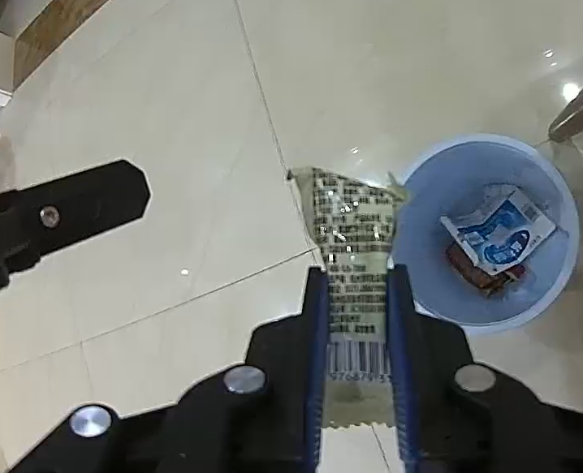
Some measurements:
Q: what depth is the bin seen at column 541, row 305 at
I need it in m.
A: Approximately 0.52 m.
Q: Estimate depth: the point at column 85, row 8. I need it in m.
A: About 1.48 m from the camera.
Q: Find the real distance, not the image one, between the point at column 85, row 8 and the bin seen at column 541, row 305. I need it in m.
A: I'd say 1.62 m.
Q: From this vantage point, how far off is the point at column 148, row 289? I need it in m.
A: 1.19 m from the camera.
Q: i need the depth for the point at column 495, row 403
I need it in m.
A: That's 0.07 m.
Q: Which lies at the greater depth: the point at column 442, row 346 or the pale snack packet seen at column 353, row 230?
A: The pale snack packet seen at column 353, row 230 is the more distant one.
Q: In this picture, how far from the camera is the point at column 240, row 1? I need it in m.
A: 1.12 m, roughly.
